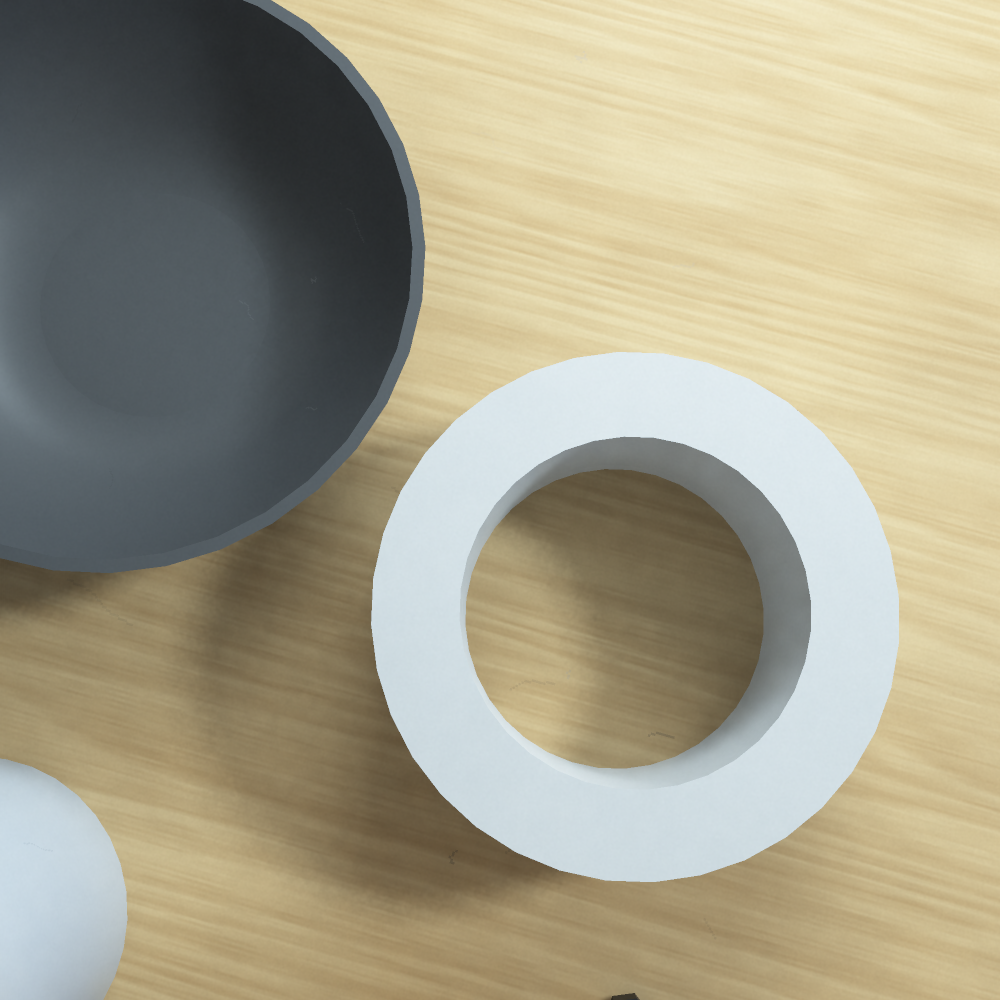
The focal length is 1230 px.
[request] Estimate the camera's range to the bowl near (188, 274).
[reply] 32.1 cm.
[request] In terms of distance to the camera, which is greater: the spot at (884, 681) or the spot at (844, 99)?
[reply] The spot at (844, 99).
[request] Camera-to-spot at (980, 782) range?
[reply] 30.9 cm.
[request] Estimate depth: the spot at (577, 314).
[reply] 32.4 cm.
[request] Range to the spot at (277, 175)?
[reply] 31.8 cm.
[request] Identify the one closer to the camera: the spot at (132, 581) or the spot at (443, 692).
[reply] The spot at (443, 692).
